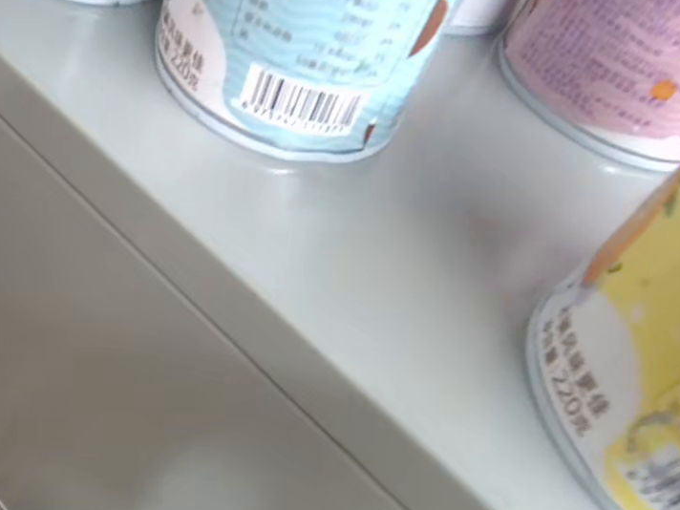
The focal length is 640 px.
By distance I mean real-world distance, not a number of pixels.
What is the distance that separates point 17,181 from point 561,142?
0.539ft

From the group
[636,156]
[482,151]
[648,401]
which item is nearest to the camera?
[648,401]

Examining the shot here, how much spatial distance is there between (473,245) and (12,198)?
0.131 metres

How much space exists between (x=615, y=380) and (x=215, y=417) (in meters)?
0.091

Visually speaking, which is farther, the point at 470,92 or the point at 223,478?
the point at 470,92

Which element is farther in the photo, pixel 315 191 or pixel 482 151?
pixel 482 151

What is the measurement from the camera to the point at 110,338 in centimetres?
18.3

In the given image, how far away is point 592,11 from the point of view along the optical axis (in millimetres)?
212

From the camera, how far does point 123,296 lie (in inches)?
6.59

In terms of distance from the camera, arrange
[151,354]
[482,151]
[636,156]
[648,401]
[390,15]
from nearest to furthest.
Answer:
[648,401] → [390,15] → [151,354] → [482,151] → [636,156]

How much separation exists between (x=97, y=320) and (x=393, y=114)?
100mm

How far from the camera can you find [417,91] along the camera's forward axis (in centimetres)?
20.9

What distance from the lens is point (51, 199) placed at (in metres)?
0.168

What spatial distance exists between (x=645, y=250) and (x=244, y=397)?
86 millimetres

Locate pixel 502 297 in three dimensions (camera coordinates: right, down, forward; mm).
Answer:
(35, 10, 162)

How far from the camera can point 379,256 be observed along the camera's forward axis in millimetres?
155

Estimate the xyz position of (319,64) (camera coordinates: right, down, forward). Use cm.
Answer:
(-0.6, -4.1, 15.5)

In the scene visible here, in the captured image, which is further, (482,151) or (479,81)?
(479,81)

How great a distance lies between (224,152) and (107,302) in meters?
0.055

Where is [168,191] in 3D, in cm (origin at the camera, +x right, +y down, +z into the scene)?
(-4.0, -1.4, 14.3)

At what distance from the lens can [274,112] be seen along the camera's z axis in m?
0.163

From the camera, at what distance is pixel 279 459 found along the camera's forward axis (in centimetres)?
15.9

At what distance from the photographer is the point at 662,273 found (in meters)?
0.127
